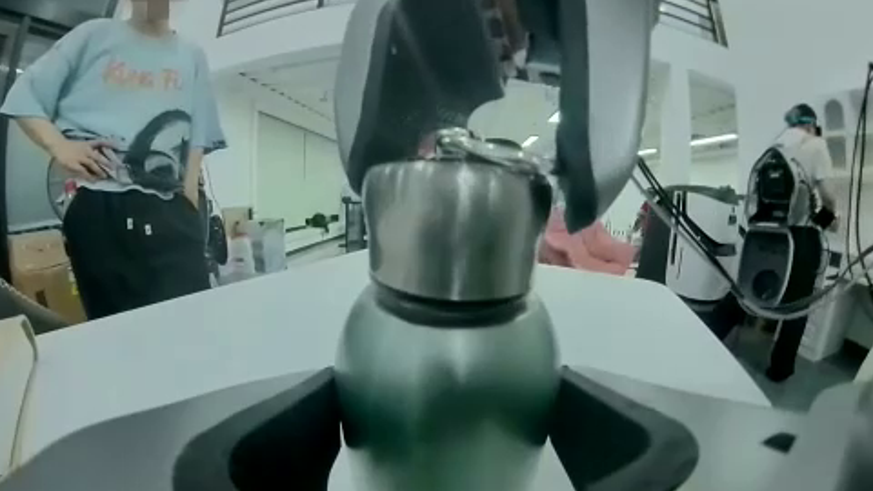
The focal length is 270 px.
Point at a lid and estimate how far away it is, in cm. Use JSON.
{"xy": [453, 233], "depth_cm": 6.8}
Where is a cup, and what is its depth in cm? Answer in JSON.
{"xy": [446, 342], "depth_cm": 7.1}
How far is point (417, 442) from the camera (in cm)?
6.9
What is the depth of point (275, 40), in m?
2.257
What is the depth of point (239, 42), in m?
2.273
